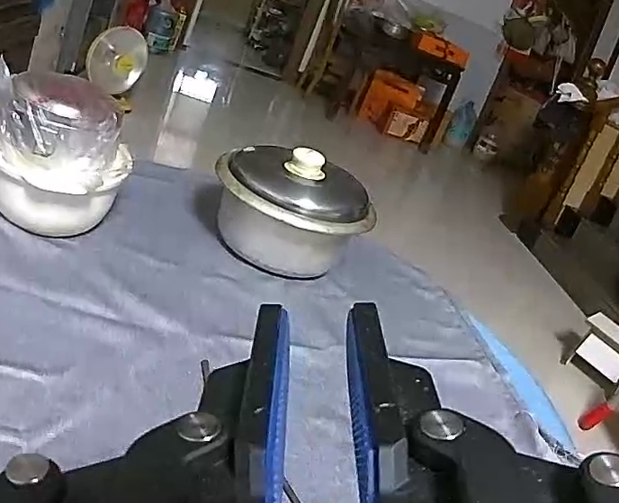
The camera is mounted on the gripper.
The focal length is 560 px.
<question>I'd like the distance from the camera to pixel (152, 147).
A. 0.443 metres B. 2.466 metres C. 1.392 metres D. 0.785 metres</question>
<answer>B.</answer>
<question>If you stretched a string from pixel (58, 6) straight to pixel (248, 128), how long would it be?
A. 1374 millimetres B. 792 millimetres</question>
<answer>A.</answer>
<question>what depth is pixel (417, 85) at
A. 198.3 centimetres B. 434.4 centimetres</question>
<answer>B.</answer>
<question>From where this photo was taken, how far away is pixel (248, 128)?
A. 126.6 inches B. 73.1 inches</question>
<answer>A.</answer>
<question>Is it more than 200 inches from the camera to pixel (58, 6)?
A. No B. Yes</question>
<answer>A.</answer>
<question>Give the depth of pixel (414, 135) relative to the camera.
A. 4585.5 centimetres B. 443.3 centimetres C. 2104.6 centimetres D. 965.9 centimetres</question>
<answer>B.</answer>
